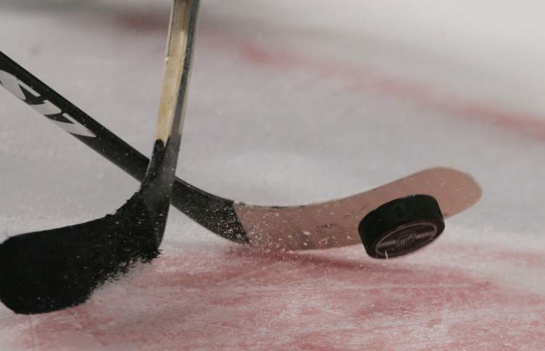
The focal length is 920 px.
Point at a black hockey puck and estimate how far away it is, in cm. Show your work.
Location: (401, 226)
Opposite edges: (362, 241), (440, 211)
Size in the image = sqrt((440 - 362)**2 + (241 - 211)**2) = 84 px
Real size ~ 7.6 cm
Depth = focal length * real size / size in the image = 920 * 7.6 / 84 = 83.2 cm
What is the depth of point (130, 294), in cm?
77.1
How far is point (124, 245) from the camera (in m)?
0.75
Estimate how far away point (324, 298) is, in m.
0.80
